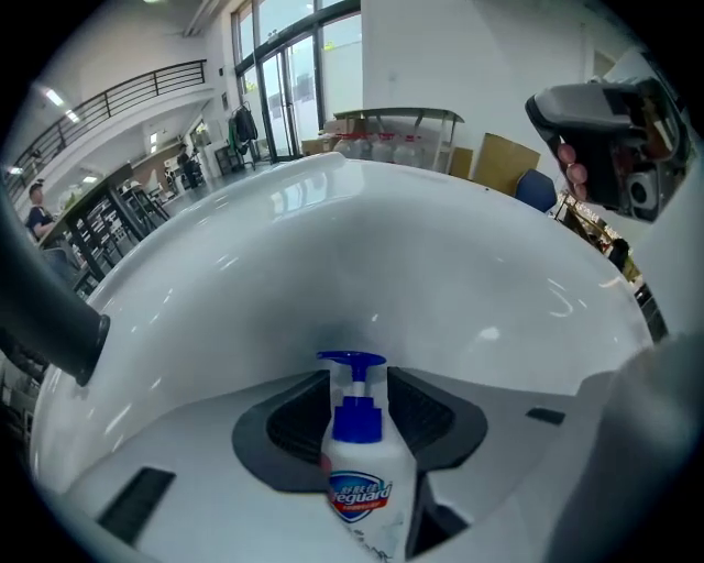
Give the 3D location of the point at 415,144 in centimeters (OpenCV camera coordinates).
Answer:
(54.0, -125.0, 117.0)

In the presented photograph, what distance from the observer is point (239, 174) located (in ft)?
9.39

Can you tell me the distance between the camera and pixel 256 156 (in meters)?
3.25

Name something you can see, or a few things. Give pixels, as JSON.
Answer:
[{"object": "white Safeguard soap bottle", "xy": [363, 457]}]

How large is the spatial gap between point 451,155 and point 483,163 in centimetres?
34.5

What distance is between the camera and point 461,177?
4.771ft

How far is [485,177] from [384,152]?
1.09 m

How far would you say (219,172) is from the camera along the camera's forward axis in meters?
3.35

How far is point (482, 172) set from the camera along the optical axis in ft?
4.17

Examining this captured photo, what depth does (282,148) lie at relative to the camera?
2794 mm

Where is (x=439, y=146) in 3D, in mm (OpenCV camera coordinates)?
(662, -1078, 989)

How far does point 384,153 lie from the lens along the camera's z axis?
134.1cm

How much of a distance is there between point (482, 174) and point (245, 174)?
4.06 meters

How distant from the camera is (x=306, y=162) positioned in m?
0.15

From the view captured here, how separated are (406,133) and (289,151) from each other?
2.71m

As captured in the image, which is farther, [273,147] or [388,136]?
[273,147]
